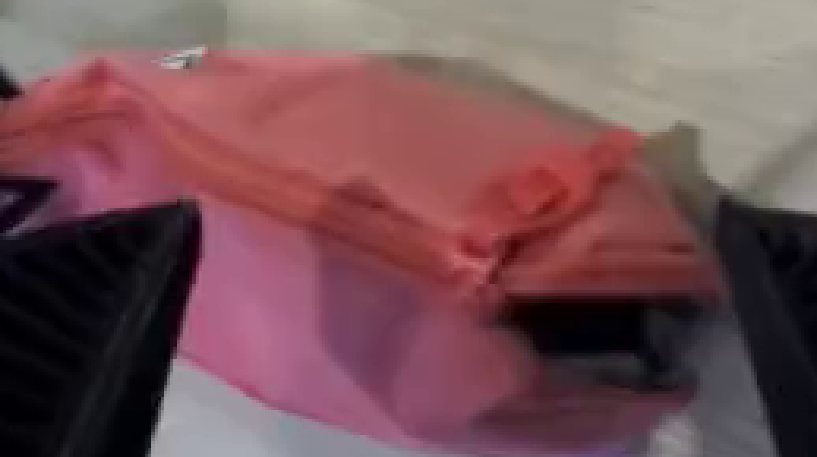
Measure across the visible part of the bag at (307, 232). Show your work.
Actual span ≈ 9.5 cm
Endpoints: (257, 400), (359, 58)
Span in pixels = √((359 − 257)² + (400 − 58)²) = 357 px
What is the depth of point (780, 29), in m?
0.29
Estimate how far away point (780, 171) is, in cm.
29.3
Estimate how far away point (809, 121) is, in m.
0.29
